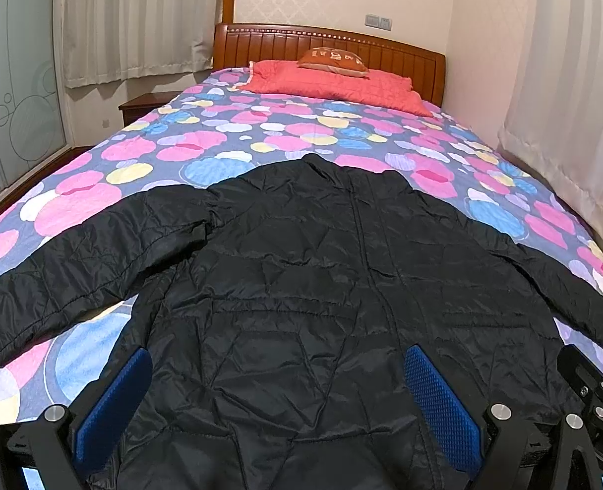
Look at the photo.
<question>does the headboard at (x=258, y=44) exceed 320 centimetres in distance from the camera
True or false?</question>
<answer>false</answer>
<question>Where in the image can you see a black quilted jacket?</question>
<answer>(x=304, y=289)</answer>
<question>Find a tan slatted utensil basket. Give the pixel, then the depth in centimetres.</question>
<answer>not visible</answer>
<question>Camera distance of the point at (x=55, y=163)? A rough figure will do.</question>
<answer>about 179 centimetres</answer>
<question>Where in the image do you see the bed, and how far from the camera (in centimetres)?</question>
<answer>(x=90, y=174), 52 centimetres</answer>
<question>Is the point at (x=431, y=201) nearer to the camera than the point at (x=210, y=301), or the other way round?</question>
<answer>the point at (x=210, y=301)</answer>
